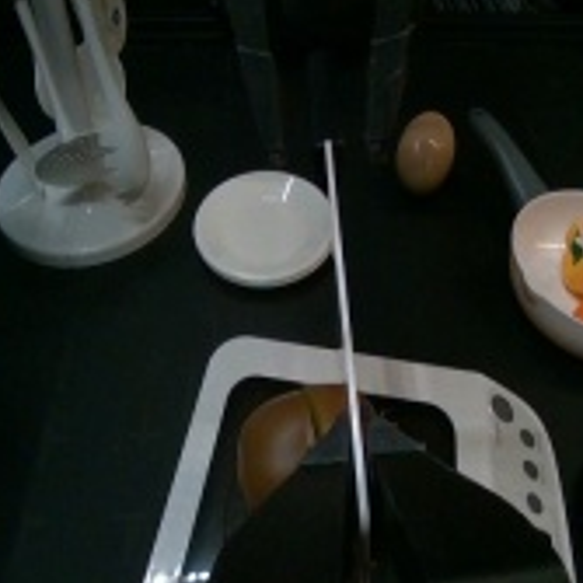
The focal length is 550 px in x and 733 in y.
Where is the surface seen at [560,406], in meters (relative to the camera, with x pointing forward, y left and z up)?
(0.313, -0.162, -0.052)

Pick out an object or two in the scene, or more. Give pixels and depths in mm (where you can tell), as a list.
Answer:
- pale round saucer (260,228): 409 mm
- thin steel cleaver blade (347,308)

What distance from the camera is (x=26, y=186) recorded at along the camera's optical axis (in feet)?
1.415

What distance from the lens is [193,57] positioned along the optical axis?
57.8cm

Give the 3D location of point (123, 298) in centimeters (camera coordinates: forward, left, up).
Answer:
(37.7, 11.0, -0.4)

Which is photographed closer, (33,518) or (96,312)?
(33,518)

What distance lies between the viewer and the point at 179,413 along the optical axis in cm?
31.9

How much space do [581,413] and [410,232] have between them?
0.521 feet

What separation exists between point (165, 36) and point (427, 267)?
375 mm

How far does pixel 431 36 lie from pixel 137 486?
0.494 metres

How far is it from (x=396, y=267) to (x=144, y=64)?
1.058ft

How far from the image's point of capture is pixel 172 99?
1.744 ft

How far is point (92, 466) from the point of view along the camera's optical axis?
29.9 centimetres

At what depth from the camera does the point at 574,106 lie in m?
0.528

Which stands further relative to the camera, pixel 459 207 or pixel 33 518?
pixel 459 207

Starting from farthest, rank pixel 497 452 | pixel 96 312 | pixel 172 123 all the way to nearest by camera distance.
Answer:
1. pixel 172 123
2. pixel 96 312
3. pixel 497 452

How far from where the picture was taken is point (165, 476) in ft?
0.966

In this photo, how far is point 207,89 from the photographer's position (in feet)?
1.781
